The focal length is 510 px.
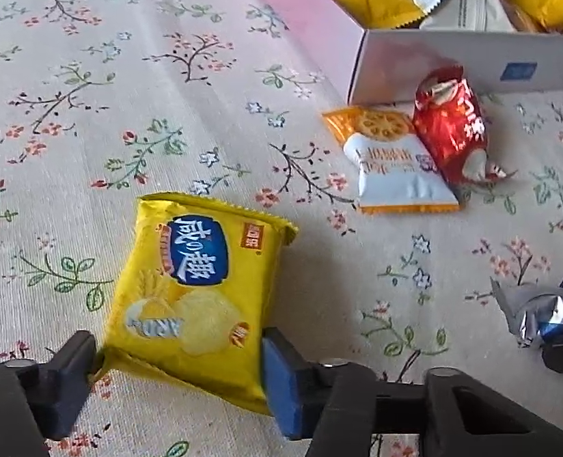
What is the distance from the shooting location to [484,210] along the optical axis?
24.1 cm

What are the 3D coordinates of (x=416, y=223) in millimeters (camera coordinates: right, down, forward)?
(62, -2, 228)

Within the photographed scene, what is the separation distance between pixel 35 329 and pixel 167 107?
136 millimetres

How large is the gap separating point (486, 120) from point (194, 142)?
173 millimetres

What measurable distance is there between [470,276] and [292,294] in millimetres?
81

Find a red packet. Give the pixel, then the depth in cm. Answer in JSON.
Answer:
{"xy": [449, 129], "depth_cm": 24.2}

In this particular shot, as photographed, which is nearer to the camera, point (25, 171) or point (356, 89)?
point (25, 171)

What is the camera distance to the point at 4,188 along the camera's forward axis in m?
0.207

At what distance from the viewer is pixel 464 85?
0.243 m

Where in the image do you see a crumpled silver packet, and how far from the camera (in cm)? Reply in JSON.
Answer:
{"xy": [535, 310], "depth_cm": 17.8}

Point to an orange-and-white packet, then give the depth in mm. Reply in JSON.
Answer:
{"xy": [391, 163], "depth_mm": 231}

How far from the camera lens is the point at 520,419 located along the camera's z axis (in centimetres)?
8.0

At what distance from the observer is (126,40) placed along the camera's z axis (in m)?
0.291

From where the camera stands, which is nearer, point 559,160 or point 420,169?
point 420,169

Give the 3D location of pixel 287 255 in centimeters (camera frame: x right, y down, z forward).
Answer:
(0.2, 1.1, 20.8)

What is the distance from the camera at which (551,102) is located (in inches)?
12.25

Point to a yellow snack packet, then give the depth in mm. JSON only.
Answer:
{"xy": [200, 286], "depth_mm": 152}

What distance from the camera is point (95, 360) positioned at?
0.131 meters

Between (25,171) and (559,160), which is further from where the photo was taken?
(559,160)

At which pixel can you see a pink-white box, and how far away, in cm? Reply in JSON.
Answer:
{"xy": [487, 67], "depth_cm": 27.9}

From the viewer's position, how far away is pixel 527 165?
0.866 ft

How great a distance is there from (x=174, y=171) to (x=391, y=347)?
122mm
